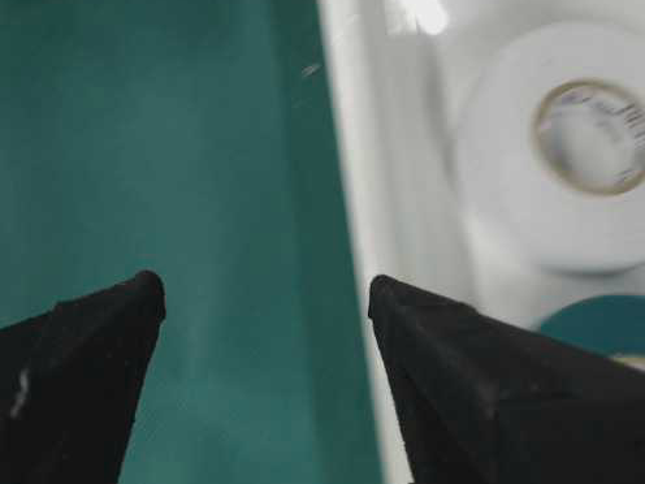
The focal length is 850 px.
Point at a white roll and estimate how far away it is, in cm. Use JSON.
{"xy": [584, 142], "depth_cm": 26.7}
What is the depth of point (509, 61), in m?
0.26
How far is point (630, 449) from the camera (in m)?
0.08
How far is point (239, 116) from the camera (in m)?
0.27
